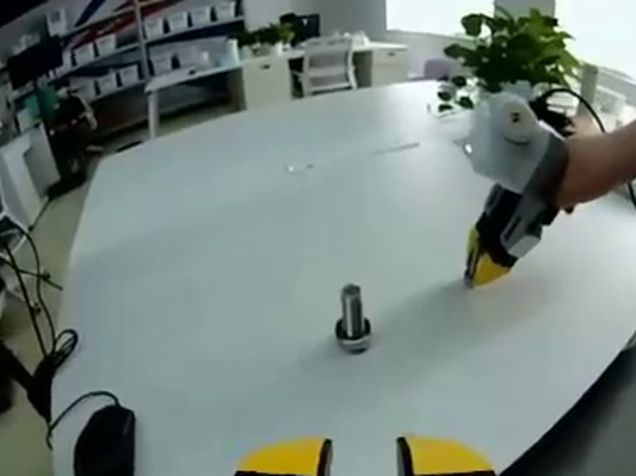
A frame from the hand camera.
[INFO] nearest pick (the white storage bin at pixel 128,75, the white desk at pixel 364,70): The white desk
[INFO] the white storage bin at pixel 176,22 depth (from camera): 373cm
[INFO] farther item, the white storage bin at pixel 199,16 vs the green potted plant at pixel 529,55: The white storage bin
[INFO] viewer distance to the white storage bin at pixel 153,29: 362cm
